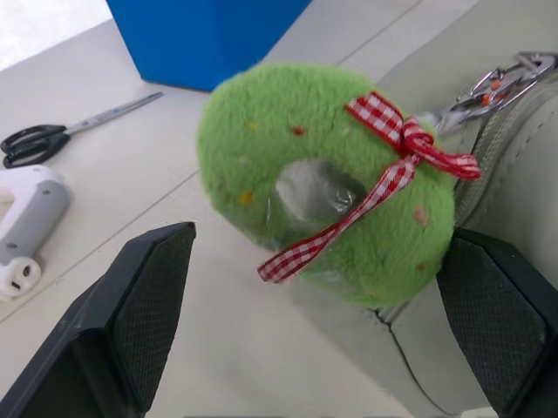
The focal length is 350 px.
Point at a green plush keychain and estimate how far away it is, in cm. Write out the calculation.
Location: (330, 178)
Endpoints: (199, 129), (451, 236)
Size in pixels = sqrt((451 - 199)^2 + (236 - 129)^2) = 274 px
Physical size: about 6.6 cm
Distance = focal length * physical size / size in pixels = 350 * 6.6 / 274 = 8.4 cm
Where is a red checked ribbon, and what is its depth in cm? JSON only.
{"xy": [411, 141], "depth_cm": 7.2}
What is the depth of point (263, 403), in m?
0.18
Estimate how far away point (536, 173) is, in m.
0.08
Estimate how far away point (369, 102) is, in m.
0.07
